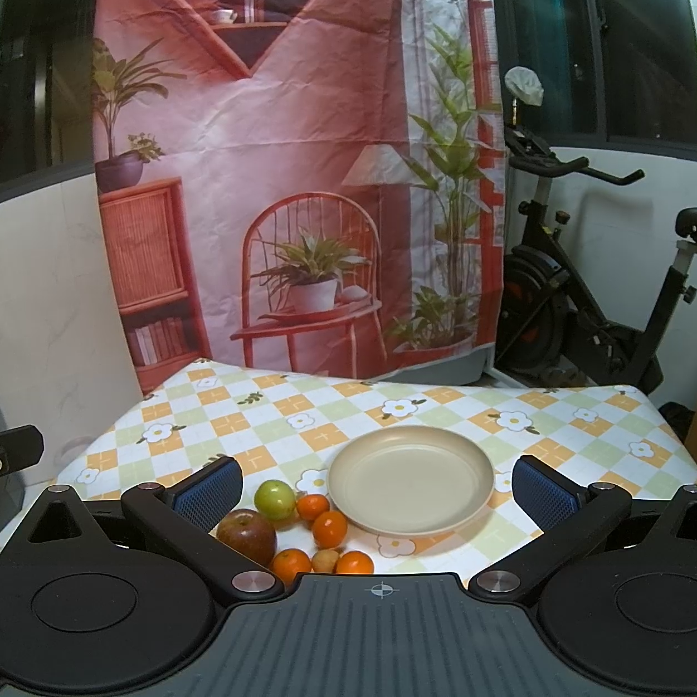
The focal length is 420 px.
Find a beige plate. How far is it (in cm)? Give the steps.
Location: (410, 478)
Opposite edges: (326, 481), (494, 481)
Size in the image = 494 − 326 = 168 px
Physical size ≈ 19.5 cm
Depth = focal length × physical size ÷ size in the image = 420 × 19.5 ÷ 168 = 48.8 cm
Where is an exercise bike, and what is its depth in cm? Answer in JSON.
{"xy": [577, 289], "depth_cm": 128.8}
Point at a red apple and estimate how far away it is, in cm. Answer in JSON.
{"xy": [247, 534], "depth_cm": 35.6}
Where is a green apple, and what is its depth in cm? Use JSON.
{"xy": [275, 498], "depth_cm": 42.5}
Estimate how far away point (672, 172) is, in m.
1.045
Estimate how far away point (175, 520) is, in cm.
7.3
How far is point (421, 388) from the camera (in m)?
0.718
